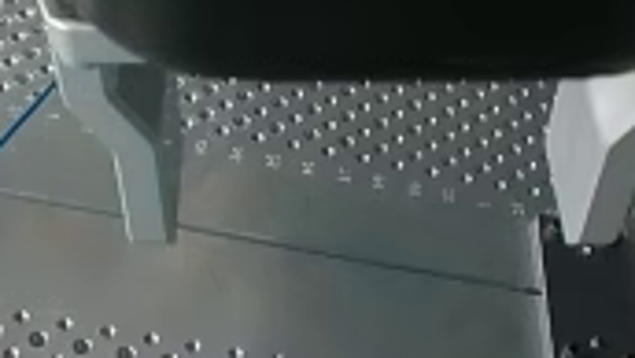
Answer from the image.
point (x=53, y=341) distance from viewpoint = 50.4 centimetres
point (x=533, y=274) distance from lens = 60.2 centimetres
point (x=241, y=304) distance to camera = 54.3 centimetres
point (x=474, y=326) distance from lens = 56.9 centimetres
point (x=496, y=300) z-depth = 58.3 centimetres
